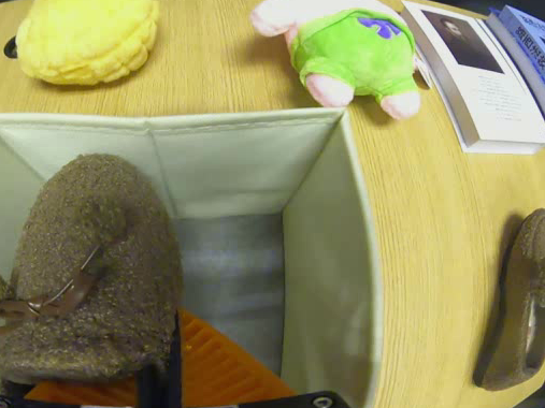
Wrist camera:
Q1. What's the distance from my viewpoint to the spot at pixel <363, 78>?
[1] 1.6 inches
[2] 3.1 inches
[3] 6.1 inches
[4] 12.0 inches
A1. 4

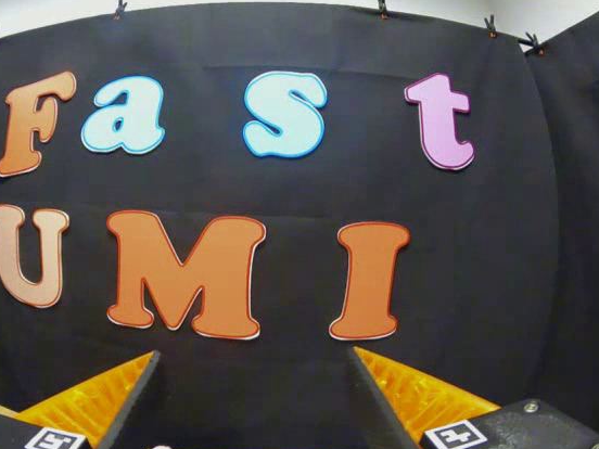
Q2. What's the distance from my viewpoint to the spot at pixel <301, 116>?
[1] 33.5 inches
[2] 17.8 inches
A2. 1

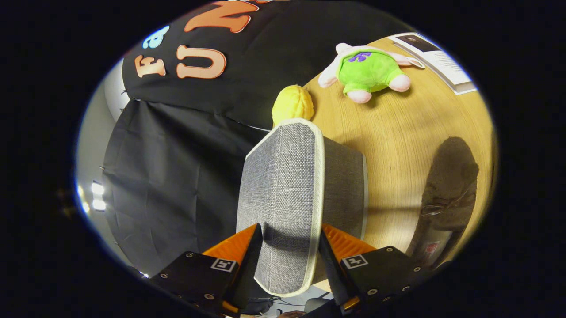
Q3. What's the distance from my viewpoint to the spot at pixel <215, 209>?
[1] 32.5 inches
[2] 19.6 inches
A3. 1

